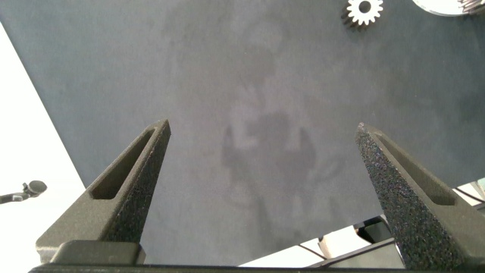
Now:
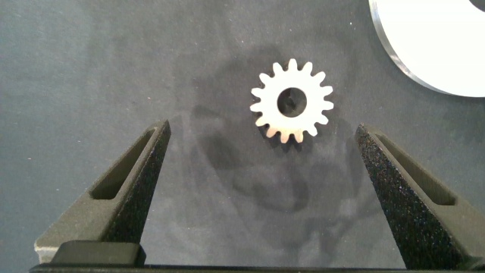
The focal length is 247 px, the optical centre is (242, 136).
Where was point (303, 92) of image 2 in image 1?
[369, 3]
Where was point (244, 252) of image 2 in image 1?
[329, 92]
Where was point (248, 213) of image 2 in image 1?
[334, 70]
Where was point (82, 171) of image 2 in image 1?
[259, 42]
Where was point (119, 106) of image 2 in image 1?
[282, 11]
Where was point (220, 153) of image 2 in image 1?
[324, 37]
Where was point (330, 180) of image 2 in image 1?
[377, 56]
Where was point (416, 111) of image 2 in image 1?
[423, 23]
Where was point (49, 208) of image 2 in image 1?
[240, 59]
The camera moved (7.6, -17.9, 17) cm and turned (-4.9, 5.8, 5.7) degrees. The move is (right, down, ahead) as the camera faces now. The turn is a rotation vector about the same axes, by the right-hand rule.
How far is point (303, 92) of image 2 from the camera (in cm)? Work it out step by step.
Match in image 1: (369, 3)
Lens distortion: small
Corrected for the turn = (369, 3) rotated by (4.9, -5.8, -5.7) degrees = (330, -30)
Parallax in y = -30 - 92 = -122 px
Pixels from centre = -30 - 136 = -166 px
Depth = (focal length * move down - pixels from centre * move ahead) / parallax = (247 * (-17.9) - (-166) * 17) / (-122) = (-4421.3 - (-2822)) / (-122) = -1599.3 / (-122) = 13.1 cm
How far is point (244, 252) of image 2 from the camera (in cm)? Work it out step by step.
Match in image 1: (329, 92)
Lens distortion: small
Corrected for the turn = (329, 92) rotated by (4.9, -5.8, -5.7) degrees = (298, 64)
Parallax in y = 64 - 252 = -188 px
Pixels from centre = 64 - 136 = -72 px
Depth = (focal length * move down - pixels from centre * move ahead) / parallax = (247 * (-17.9) - (-72) * 17) / (-188) = (-4421.3 - (-1224)) / (-188) = -3197.3 / (-188) = 17.0 cm
